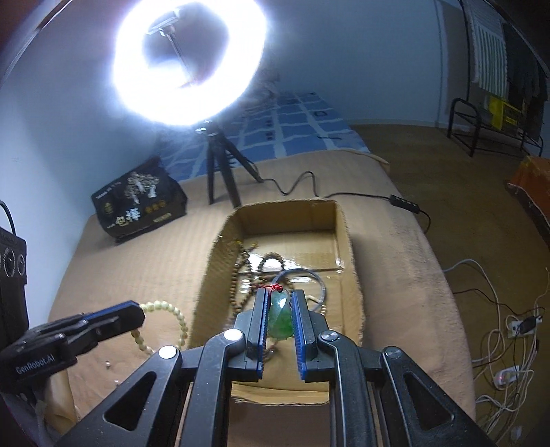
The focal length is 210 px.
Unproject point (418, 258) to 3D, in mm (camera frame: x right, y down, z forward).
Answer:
(225, 30, 282)

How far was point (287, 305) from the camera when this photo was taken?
119mm

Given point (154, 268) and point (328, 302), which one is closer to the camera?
point (328, 302)

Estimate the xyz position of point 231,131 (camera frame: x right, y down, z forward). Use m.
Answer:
(-0.204, -0.485, 0.856)

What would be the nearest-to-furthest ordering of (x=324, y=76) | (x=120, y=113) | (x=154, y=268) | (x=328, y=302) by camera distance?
(x=328, y=302) < (x=154, y=268) < (x=120, y=113) < (x=324, y=76)

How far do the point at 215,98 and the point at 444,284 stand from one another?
0.466 metres

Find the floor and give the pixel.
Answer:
(502, 361)

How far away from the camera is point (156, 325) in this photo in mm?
287

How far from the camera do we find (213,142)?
346 millimetres

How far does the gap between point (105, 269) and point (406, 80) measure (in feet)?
7.022

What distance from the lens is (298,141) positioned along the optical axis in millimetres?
636

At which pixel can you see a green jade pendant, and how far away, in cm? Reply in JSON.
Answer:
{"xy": [280, 316], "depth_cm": 11.6}

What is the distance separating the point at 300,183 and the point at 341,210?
0.197 m

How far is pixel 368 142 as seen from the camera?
1.248 meters

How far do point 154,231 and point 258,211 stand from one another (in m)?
0.296

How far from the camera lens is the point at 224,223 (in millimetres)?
314

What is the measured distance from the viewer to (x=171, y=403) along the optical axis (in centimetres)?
4.6

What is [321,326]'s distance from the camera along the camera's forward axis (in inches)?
3.58

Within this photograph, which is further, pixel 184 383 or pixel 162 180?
pixel 162 180
